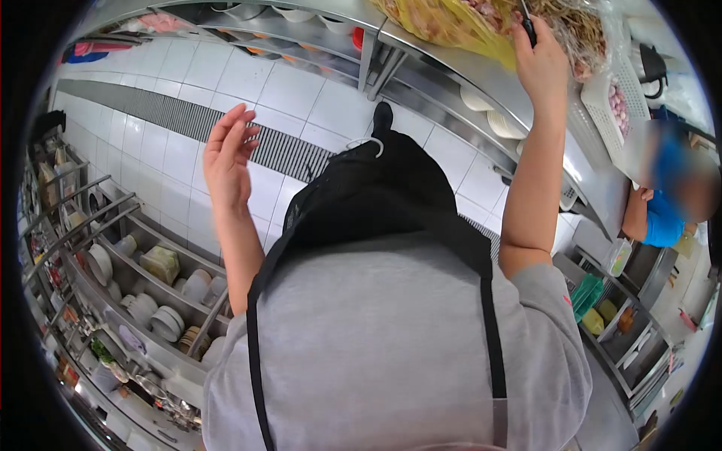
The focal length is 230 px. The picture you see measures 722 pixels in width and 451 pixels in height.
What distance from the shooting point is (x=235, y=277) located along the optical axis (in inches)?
10.63

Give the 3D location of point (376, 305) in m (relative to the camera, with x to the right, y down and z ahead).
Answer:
(0.003, 0.061, 0.163)

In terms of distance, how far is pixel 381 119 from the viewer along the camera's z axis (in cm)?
104.2

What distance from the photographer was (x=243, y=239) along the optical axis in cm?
26.4

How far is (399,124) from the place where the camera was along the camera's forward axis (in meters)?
1.077

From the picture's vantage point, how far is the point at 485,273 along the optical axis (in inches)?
6.46

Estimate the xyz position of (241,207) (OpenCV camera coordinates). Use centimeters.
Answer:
(-16.2, -1.9, 25.4)

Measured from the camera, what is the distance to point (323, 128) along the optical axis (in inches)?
42.39

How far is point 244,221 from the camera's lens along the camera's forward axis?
0.266 meters

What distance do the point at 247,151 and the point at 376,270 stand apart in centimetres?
22.9

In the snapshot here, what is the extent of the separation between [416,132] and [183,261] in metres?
1.521

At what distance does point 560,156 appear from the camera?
189 mm

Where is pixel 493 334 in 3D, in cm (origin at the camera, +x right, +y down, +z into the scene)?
(8.2, 7.5, 12.7)

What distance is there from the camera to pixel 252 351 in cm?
13.5
